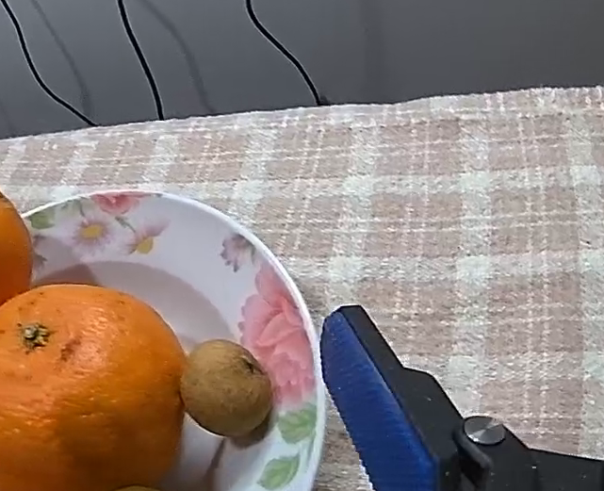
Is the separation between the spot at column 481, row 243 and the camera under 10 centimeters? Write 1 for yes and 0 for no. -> 0
